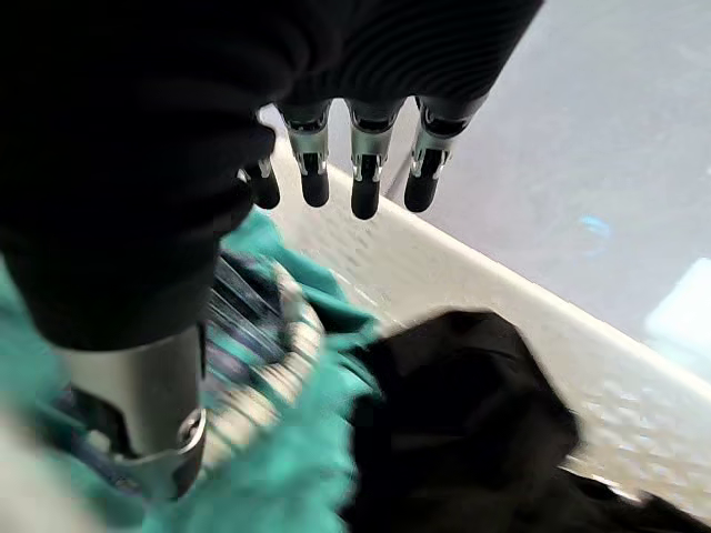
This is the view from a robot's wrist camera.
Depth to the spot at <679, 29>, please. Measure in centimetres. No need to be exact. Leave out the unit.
39
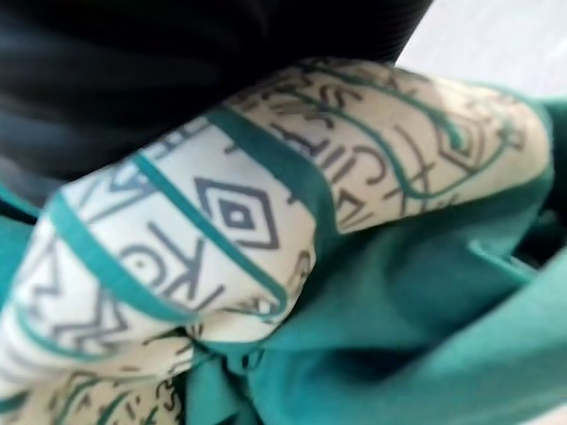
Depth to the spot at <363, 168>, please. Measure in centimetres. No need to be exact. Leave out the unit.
7
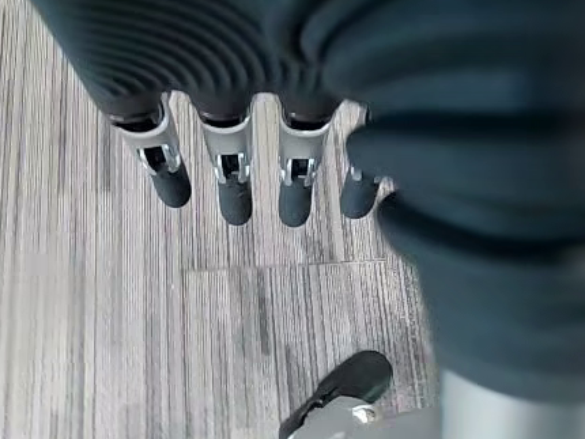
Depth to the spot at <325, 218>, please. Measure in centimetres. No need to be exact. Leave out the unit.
63
